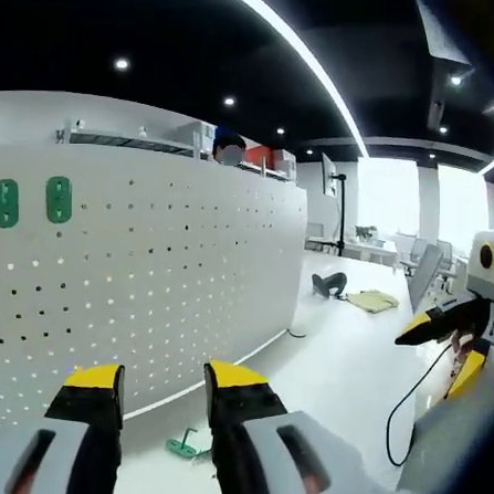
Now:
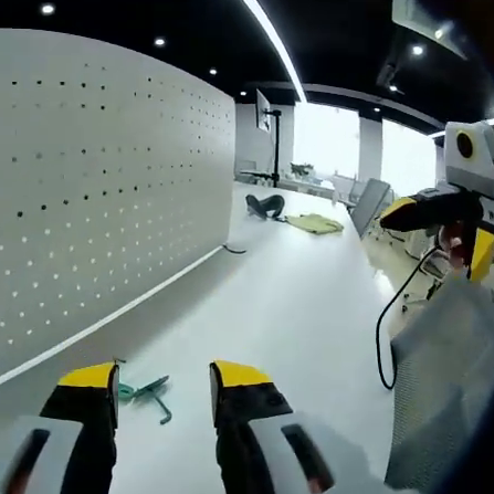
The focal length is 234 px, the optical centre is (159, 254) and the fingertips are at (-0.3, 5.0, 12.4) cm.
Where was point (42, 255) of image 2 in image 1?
[124, 335]
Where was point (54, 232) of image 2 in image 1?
[138, 317]
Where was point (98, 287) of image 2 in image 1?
[169, 362]
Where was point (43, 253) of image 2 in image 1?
[126, 333]
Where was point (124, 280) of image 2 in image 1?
[191, 358]
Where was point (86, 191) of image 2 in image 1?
[168, 281]
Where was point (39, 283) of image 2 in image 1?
[118, 356]
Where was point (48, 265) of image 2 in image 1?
[128, 343]
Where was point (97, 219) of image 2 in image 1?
[176, 308]
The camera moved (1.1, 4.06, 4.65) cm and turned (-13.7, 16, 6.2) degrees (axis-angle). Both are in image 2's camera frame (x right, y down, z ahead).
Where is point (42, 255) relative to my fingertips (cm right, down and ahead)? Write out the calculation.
Match in image 1: (124, 335)
Lens distortion: too large to triangulate
Depth ~ 22.1 cm
Right of the camera ~ -12.1 cm
Down from the camera ~ 0.1 cm
Offset = (right, down, depth) - fingertips = (-12.1, 0.1, 22.1) - (-0.3, 5.0, 12.4) = (-11.8, -4.9, 9.7) cm
Between the fingers? no
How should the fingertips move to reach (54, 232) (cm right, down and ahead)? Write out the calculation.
Match in image 1: (138, 317)
Lens distortion: too large to triangulate
Depth ~ 22.6 cm
Right of the camera ~ -10.9 cm
Down from the camera ~ -2.3 cm
Offset = (right, down, depth) - fingertips = (-10.9, -2.3, 22.6) - (-0.3, 5.0, 12.4) = (-10.6, -7.3, 10.2) cm
Between the fingers? no
